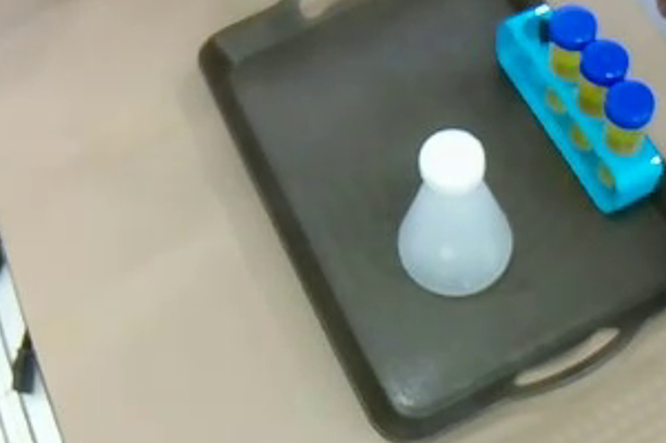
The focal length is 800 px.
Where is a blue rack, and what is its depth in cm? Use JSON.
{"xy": [618, 180], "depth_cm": 56.2}
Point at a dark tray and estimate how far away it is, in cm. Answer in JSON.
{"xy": [333, 91], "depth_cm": 66.1}
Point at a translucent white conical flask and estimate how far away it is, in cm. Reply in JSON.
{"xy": [454, 233], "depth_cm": 52.5}
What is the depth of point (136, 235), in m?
0.623
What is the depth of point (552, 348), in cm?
57.2
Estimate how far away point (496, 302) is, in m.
0.588
